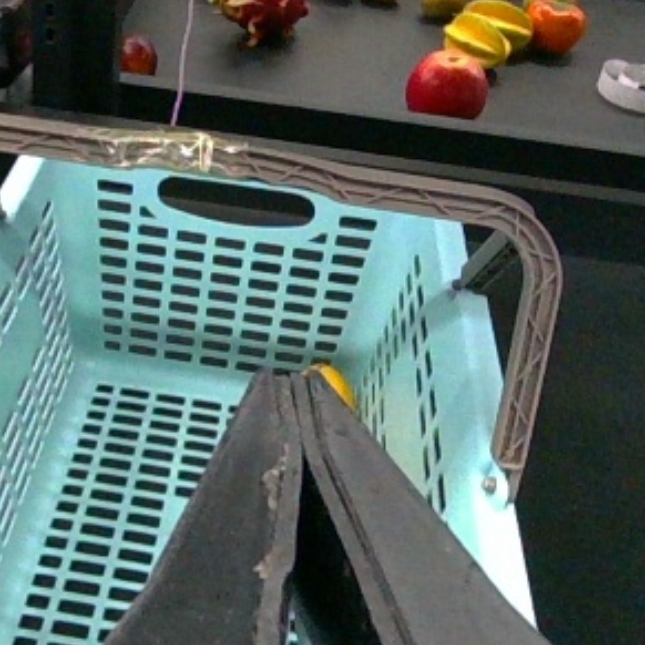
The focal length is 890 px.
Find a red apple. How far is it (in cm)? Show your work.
Pixel: (448, 85)
Endpoints: (409, 78), (488, 87)
Size in pixels = √((488 - 409)² + (87 - 78)²) = 80 px
Physical size ≈ 9.4 cm
Distance from the camera = focal length × physical size / size in pixels = 890 × 9.4 / 80 = 104.6 cm
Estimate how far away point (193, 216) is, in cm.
62.1
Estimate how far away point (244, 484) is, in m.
0.08
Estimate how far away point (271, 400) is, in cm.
9.0
